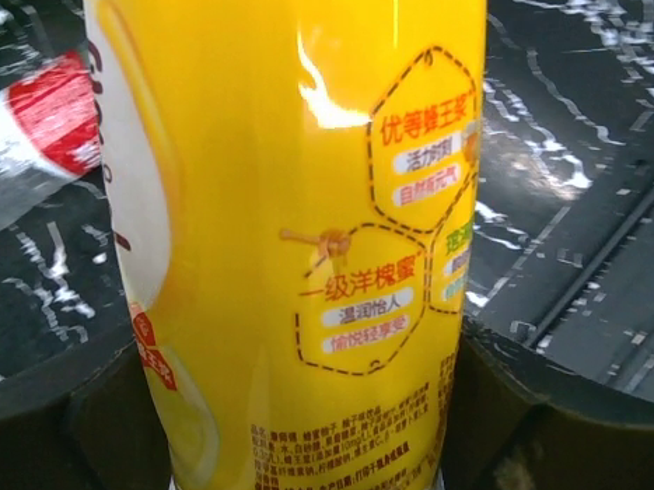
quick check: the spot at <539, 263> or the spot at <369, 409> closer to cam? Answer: The spot at <369, 409> is nearer the lens.
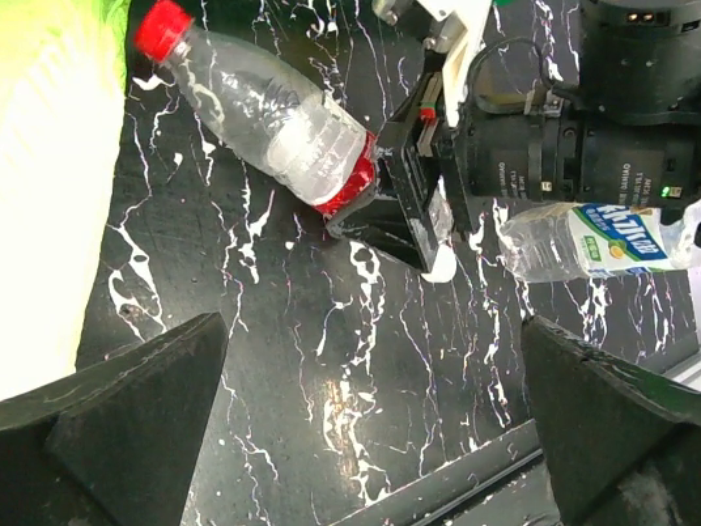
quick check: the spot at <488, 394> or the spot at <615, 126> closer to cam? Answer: The spot at <615, 126> is nearer the lens.
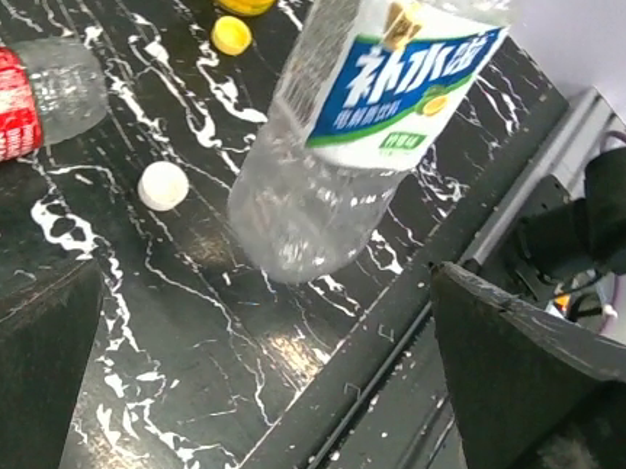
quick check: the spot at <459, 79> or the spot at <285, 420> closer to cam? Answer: The spot at <459, 79> is nearer the lens.
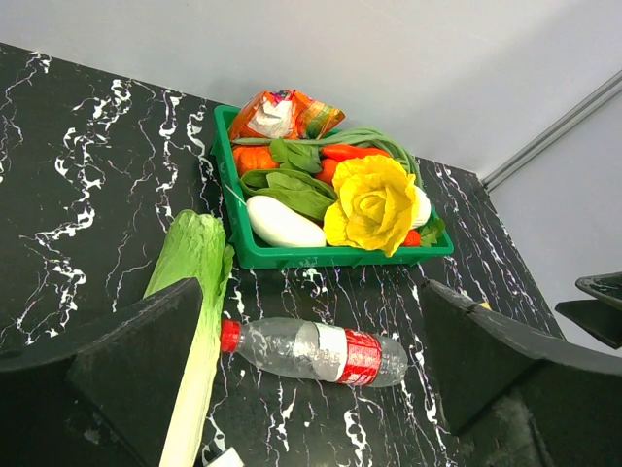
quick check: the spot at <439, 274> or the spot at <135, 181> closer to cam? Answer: The spot at <135, 181> is nearer the lens.
